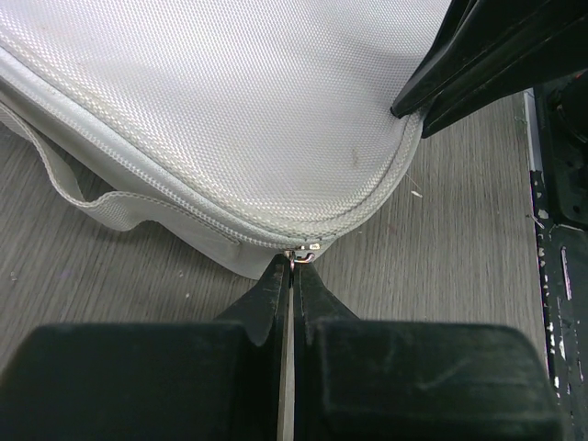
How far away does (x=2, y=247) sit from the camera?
18.2cm

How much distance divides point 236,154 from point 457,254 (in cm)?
17.8

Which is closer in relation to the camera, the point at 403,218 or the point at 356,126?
the point at 356,126

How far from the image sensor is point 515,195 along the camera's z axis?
0.883 feet

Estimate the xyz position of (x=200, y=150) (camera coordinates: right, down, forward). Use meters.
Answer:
(-0.032, -0.025, 0.122)

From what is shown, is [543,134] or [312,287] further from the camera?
[543,134]

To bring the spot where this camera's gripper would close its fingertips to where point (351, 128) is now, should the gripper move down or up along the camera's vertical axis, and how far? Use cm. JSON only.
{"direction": "up", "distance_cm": 5.5}

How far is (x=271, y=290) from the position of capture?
0.10 meters

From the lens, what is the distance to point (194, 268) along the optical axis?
200 mm

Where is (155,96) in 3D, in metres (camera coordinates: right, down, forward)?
(-0.049, -0.045, 0.127)

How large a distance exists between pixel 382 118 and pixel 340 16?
5.9 cm

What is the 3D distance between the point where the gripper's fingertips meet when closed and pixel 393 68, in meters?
0.10

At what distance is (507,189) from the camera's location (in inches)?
10.59

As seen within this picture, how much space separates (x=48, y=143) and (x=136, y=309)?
9.1cm

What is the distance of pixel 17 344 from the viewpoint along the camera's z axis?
169 millimetres

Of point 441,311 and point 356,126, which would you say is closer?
point 356,126

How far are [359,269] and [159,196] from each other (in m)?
0.13

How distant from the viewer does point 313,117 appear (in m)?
0.14

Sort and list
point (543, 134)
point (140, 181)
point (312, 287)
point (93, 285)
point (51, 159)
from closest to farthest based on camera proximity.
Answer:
point (312, 287) < point (140, 181) < point (51, 159) < point (93, 285) < point (543, 134)

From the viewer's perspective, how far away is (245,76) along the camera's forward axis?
0.474ft

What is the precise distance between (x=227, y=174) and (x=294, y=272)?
4.0 cm

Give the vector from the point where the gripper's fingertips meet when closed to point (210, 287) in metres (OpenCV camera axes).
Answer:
(-0.044, 0.019, 0.049)

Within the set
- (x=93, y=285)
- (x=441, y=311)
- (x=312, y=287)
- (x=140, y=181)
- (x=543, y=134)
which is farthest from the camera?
(x=543, y=134)

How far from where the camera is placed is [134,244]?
19.7cm

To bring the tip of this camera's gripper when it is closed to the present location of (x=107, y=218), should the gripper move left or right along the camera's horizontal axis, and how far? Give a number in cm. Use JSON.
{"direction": "left", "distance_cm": 8.1}

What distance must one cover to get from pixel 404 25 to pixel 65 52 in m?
0.15

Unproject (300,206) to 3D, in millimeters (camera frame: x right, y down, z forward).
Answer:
(2, -5, 123)
